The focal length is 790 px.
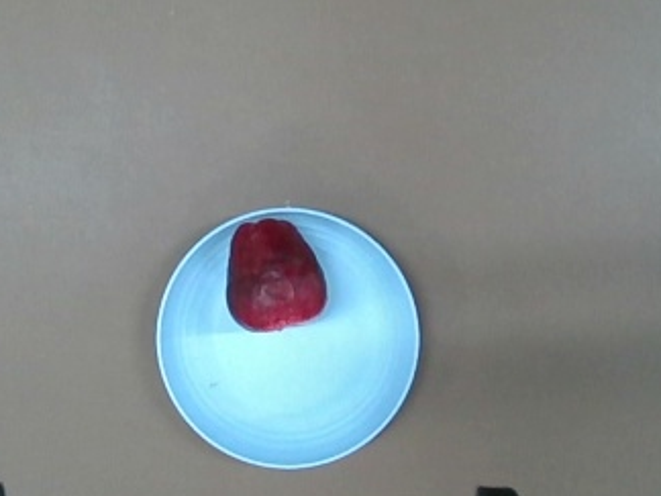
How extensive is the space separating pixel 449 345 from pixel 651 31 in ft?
0.953

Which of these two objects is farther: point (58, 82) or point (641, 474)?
point (641, 474)

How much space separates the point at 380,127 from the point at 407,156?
0.030 metres

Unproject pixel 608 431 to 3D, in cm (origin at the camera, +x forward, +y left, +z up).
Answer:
(63.9, -22.0, -14.5)

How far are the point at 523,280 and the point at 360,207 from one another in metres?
0.141

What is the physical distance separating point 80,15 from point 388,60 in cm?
24.1

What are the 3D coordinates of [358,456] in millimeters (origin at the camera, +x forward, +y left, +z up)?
(631, -21, -165)

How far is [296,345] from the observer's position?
61.7 cm

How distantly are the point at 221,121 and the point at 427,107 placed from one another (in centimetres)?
16.0

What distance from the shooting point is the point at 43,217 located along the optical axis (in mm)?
608

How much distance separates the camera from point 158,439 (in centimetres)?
62.3

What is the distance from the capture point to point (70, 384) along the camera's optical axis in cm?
61.8

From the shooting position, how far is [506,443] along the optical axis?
63.6 centimetres

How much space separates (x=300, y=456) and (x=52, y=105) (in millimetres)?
334

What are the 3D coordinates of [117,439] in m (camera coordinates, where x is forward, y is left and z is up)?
(0.622, 0.170, -0.152)

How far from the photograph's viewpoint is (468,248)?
625 millimetres

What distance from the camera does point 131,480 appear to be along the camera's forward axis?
24.58 inches

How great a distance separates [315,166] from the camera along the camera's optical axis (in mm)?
616

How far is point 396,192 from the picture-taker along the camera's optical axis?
620 mm
